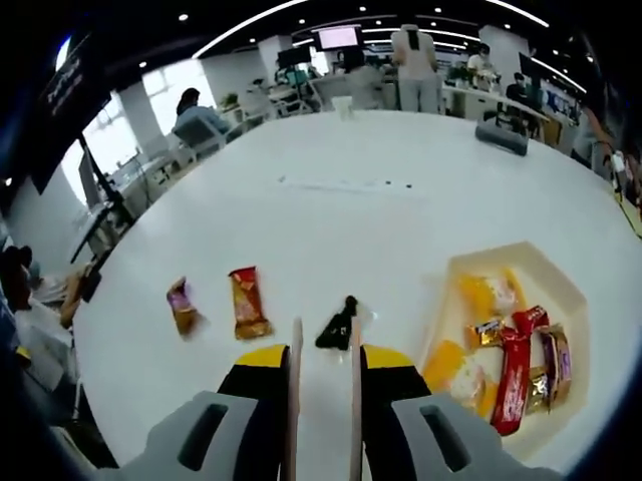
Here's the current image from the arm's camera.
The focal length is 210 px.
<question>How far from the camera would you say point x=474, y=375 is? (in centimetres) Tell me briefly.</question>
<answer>The camera sees point x=474, y=375 at a depth of 9.3 cm.</answer>
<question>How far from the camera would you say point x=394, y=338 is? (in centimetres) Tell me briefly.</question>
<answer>The camera sees point x=394, y=338 at a depth of 11.8 cm.</answer>
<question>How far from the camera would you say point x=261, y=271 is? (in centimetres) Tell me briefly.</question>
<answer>The camera sees point x=261, y=271 at a depth of 15.6 cm.</answer>
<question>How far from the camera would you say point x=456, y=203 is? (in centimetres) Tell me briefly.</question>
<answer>The camera sees point x=456, y=203 at a depth of 17.3 cm.</answer>
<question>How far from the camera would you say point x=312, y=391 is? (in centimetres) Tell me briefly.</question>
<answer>The camera sees point x=312, y=391 at a depth of 10.5 cm.</answer>
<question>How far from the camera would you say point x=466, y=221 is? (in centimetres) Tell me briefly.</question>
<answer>The camera sees point x=466, y=221 at a depth of 16.0 cm.</answer>
